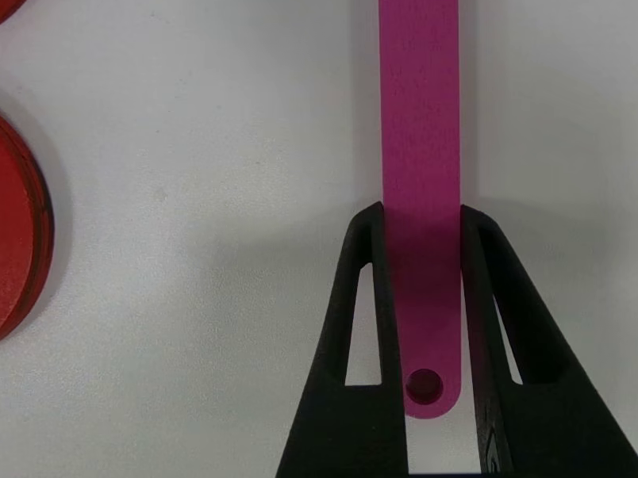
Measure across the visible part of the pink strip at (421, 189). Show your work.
Physical size ≈ 1.6 cm
Edge pixels: (383, 190), (459, 189)
Size in the image = √((459 − 383)² + (190 − 189)²) = 76 px
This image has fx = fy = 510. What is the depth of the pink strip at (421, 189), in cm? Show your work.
Distance = focal length × physical size ÷ size in the image = 510 × 1.6 ÷ 76 = 10.7 cm
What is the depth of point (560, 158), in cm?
12.4
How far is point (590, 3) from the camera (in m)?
0.120
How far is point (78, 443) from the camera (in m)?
0.132
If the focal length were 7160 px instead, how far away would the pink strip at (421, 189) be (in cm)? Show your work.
Distance = focal length × physical size ÷ size in the image = 7160 × 1.6 ÷ 76 = 150.7 cm
